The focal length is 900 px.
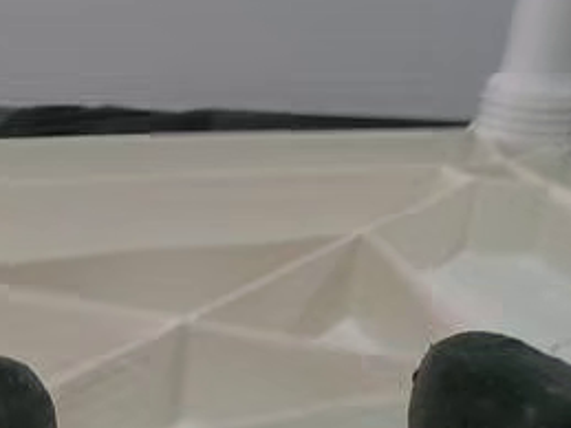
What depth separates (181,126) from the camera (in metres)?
0.59

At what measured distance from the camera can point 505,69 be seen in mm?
428

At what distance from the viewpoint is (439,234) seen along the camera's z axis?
0.40 m

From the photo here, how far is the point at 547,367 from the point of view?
0.286 ft

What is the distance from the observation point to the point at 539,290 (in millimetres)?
388

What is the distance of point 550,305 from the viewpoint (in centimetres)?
37.6

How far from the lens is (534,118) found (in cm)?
42.2

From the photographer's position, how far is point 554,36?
1.364 feet
